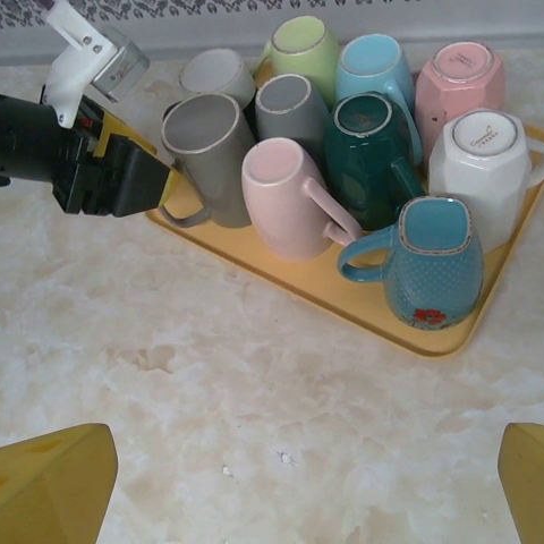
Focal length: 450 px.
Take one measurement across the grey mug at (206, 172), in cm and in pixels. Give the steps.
Actual size ≈ 12.4 cm
Endpoints: (206, 219), (208, 93)
Apparent size = √((208 − 206)² + (219 − 93)²) = 126 px
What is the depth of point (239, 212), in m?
0.450
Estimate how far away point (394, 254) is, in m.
0.326
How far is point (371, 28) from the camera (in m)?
0.579
